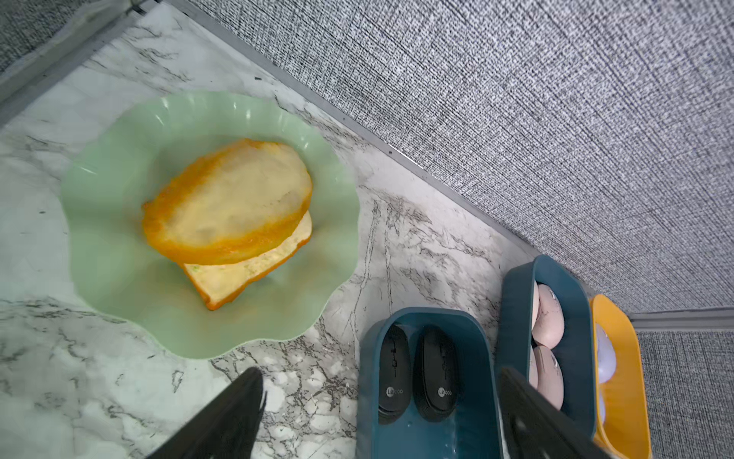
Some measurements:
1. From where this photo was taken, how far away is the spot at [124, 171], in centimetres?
~20.4 cm
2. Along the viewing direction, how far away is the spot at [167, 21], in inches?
~11.8 in
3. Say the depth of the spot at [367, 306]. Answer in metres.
~0.322 m
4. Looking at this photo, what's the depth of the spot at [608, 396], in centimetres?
~48.2 cm
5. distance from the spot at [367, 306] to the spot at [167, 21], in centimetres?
~39.6 cm
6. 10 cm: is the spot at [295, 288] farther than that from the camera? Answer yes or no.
yes
